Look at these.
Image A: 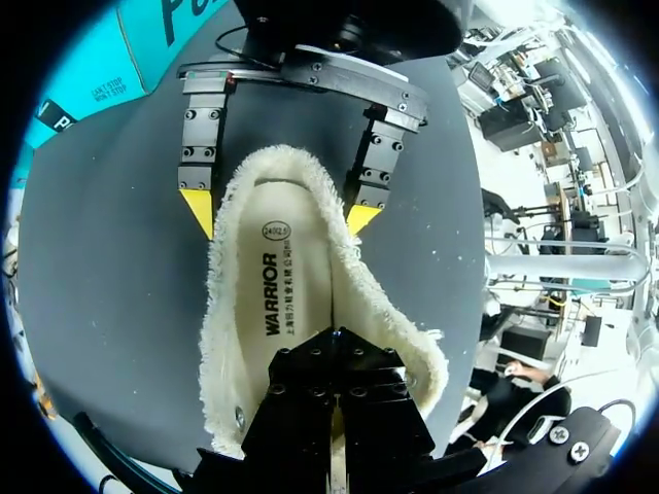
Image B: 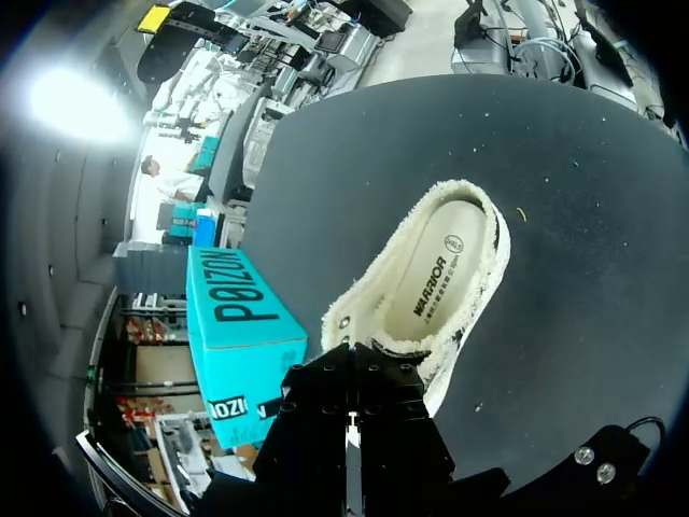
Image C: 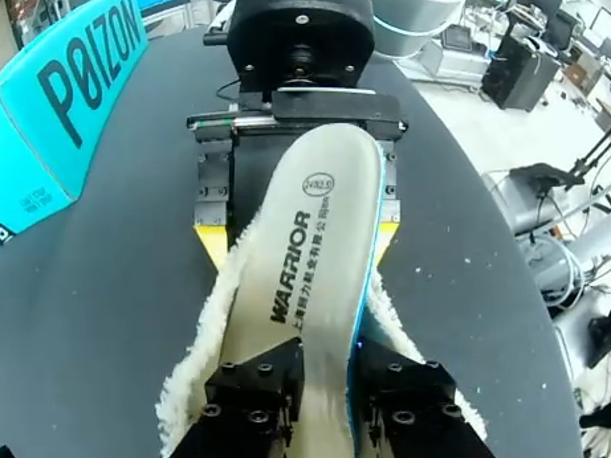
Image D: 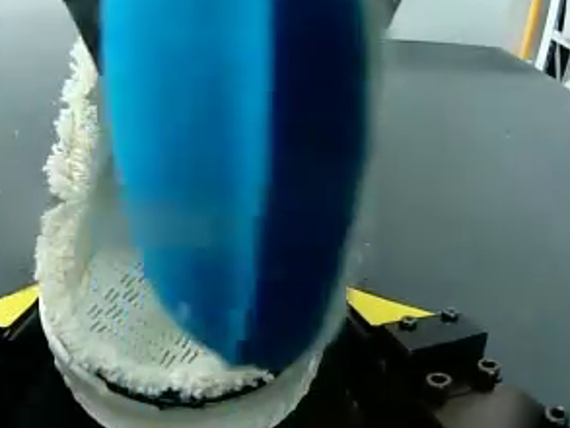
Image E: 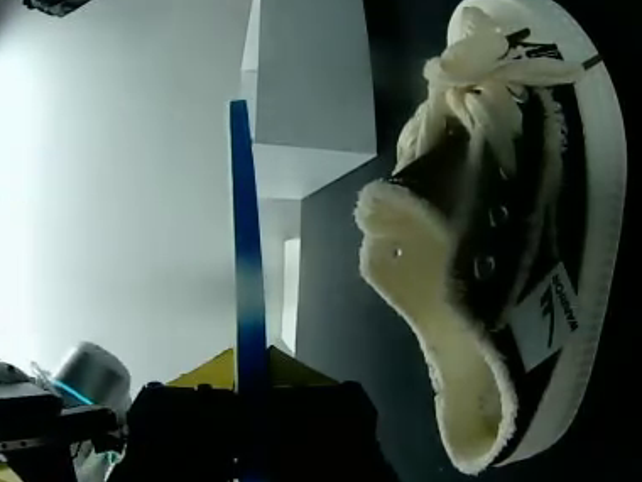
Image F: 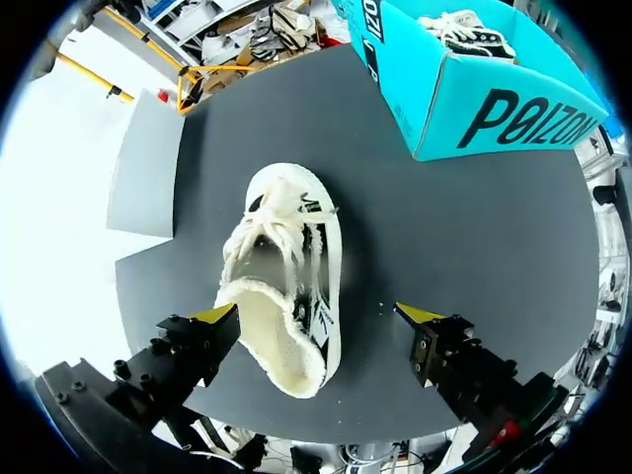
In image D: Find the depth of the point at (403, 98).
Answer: About 11.1 inches.
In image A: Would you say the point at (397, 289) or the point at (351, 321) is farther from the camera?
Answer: It's the point at (397, 289).
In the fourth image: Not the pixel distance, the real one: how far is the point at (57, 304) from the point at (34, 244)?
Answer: Roughly 3.1 inches in a straight line.
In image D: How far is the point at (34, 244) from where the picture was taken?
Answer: Roughly 5.1 inches from the viewpoint.
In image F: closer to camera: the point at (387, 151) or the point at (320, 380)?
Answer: It looks like the point at (320, 380) is nearer.
